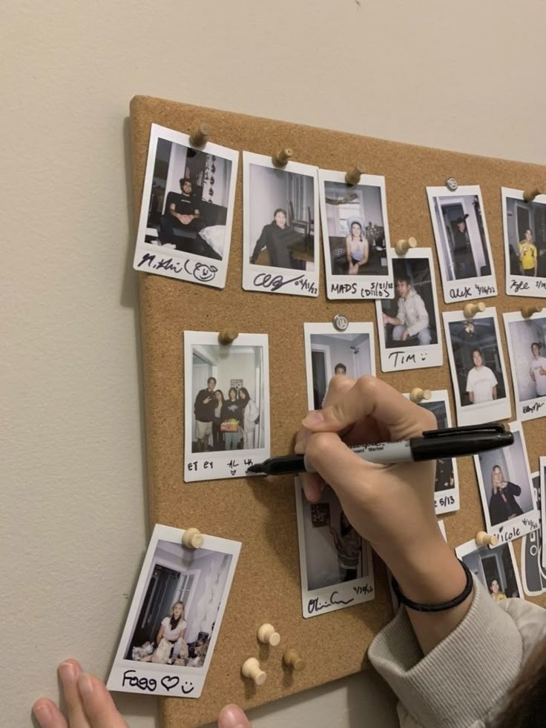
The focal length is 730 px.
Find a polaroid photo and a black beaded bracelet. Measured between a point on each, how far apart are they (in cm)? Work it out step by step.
Polaroid photo: at (173, 617), depth ≈ 40.0 cm
Black beaded bracelet: at (436, 606), depth ≈ 42.7 cm
Offset across the image ≈ 15.0 cm
Depth offset = 42.7 - 40.0 = 2.7 cm
Straight-line distance = sqrt(offset across the image^2 + depth offset^2) = sqrt(15.0^2 + 2.7^2) = 15.2 cm
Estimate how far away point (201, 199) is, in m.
0.415
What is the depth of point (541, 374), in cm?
54.1
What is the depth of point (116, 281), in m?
0.401
